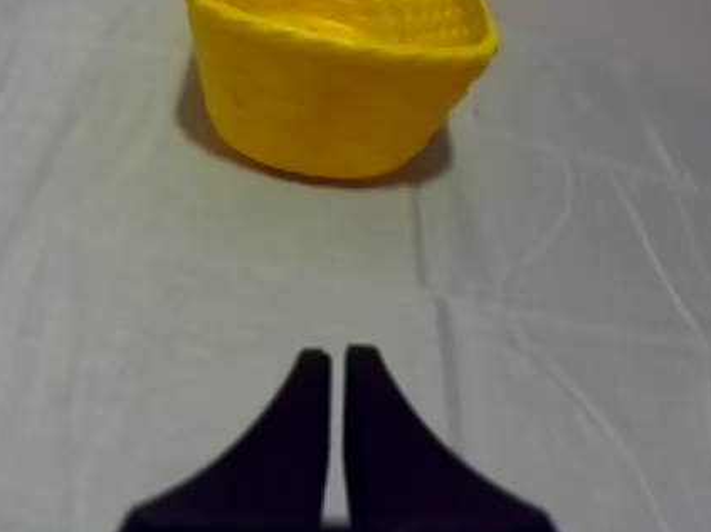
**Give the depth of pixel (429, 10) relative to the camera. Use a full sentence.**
Measured from the camera, pixel (429, 10) is 45.8 cm away.

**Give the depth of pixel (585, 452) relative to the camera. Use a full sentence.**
Measured from the camera, pixel (585, 452) is 31.5 cm away.

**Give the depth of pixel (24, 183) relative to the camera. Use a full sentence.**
Measured from the camera, pixel (24, 183) is 33.1 cm away.

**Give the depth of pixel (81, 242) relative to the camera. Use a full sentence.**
Measured from the camera, pixel (81, 242) is 31.7 cm away.

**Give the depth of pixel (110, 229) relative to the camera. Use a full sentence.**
Measured from the camera, pixel (110, 229) is 32.8 cm away.

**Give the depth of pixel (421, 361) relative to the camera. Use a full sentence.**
Measured from the camera, pixel (421, 361) is 32.8 cm away.

